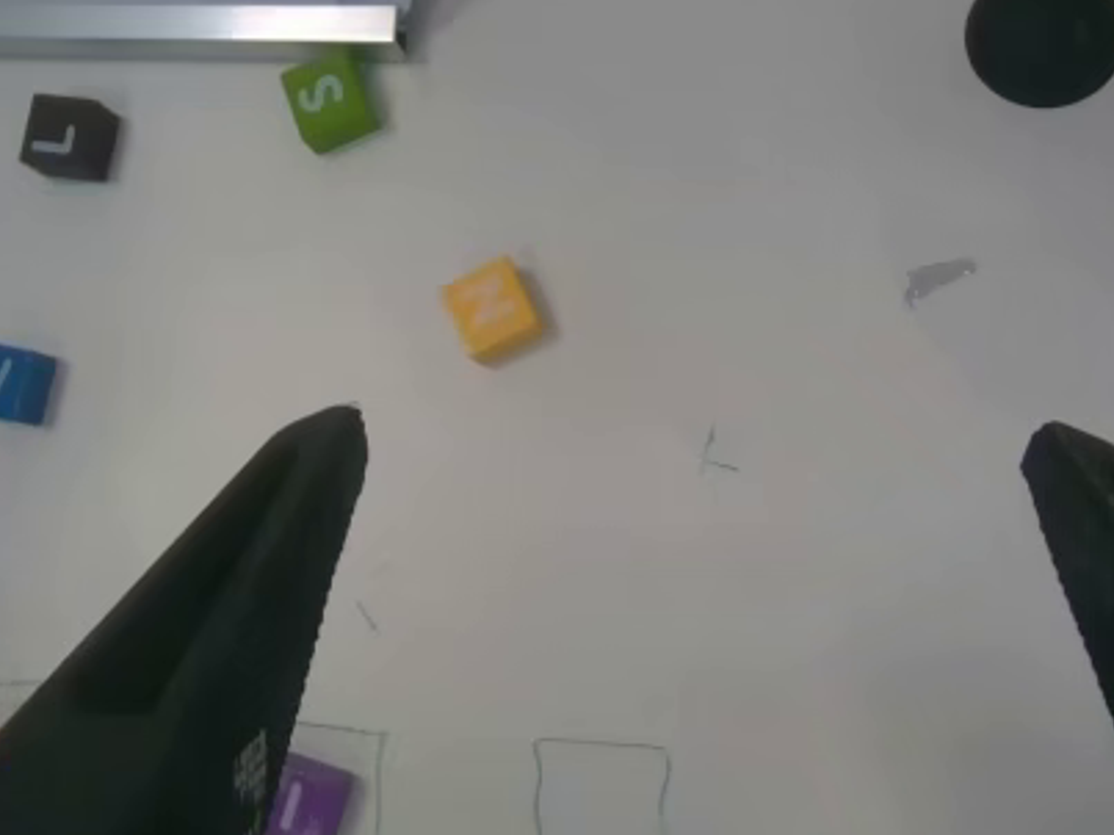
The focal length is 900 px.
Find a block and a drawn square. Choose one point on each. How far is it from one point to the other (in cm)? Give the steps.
Block: at (73, 125), depth ≈ 36.1 cm
Drawn square: at (603, 778), depth ≈ 33.2 cm
Difference in the image plane ≈ 33.4 cm
Depth difference = 36.1 − 33.2 = 2.9 cm
Total distance = √(difference in the image plane² + depth difference²) = √(33.4² + 2.9²) = 33.5 cm
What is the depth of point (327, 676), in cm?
34.6
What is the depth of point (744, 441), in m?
0.338
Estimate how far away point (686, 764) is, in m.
0.330
